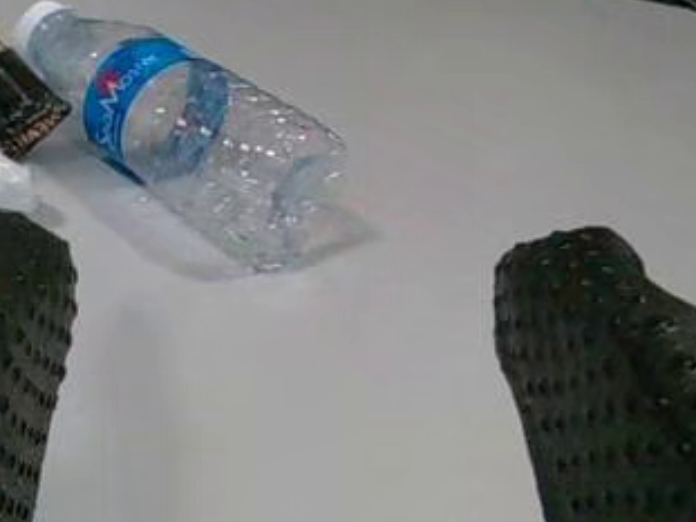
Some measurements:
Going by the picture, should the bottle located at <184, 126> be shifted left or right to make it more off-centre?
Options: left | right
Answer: left
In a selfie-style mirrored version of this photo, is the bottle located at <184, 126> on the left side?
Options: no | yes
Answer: no
